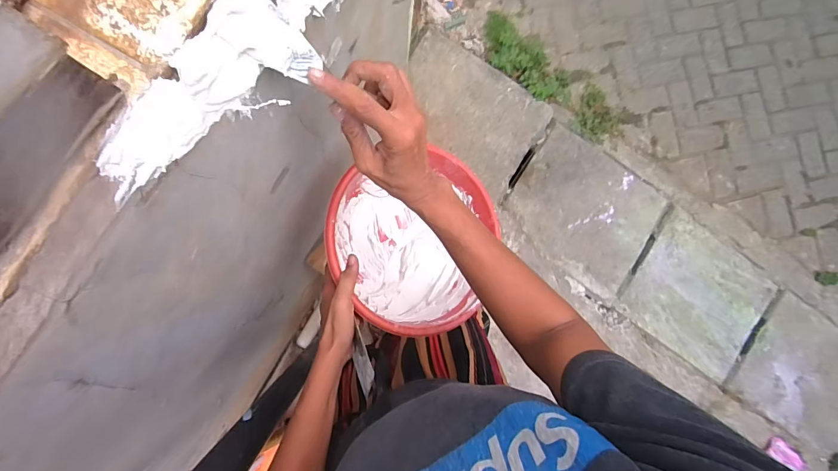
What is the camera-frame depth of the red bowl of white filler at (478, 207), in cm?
55.5
